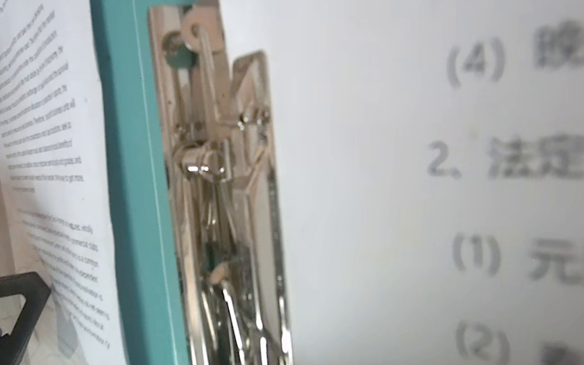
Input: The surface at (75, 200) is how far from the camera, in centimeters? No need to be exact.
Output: 16 cm.
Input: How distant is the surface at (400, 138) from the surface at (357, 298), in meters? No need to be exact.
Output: 0.02 m.
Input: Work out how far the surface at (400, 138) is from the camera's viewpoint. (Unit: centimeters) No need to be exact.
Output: 6 cm.
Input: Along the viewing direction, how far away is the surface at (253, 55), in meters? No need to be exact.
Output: 0.07 m.
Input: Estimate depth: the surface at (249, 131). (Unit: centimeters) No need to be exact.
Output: 8 cm.
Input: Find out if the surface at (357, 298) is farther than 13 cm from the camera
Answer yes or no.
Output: No.
